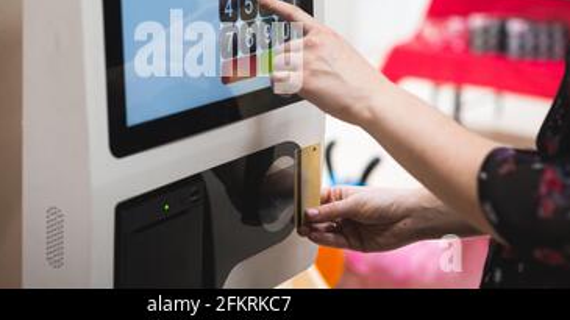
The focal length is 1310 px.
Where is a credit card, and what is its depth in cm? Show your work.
Pixel: (308, 181)
Edge pixels: (302, 225), (313, 145)
Span in pixels = √((313 - 302)² + (225 - 145)²) = 81 px
Physical span ≈ 8.3 cm
Depth = focal length × physical span / span in pixels = 1310 × 8.3 / 81 = 134.2 cm
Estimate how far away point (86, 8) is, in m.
1.08
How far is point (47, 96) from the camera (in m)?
1.12
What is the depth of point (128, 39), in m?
1.12
